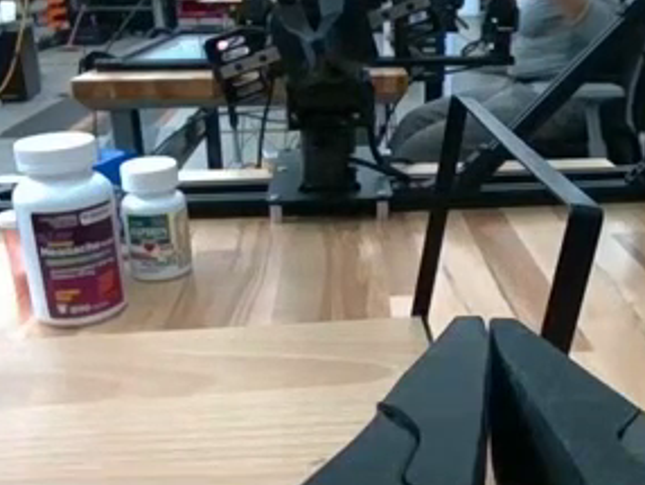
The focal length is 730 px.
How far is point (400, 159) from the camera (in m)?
0.77
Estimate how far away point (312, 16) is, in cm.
56.3
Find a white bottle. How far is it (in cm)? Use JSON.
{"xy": [68, 222], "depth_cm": 49.1}
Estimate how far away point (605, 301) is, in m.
0.55
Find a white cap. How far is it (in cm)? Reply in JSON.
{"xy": [52, 154], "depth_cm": 48.2}
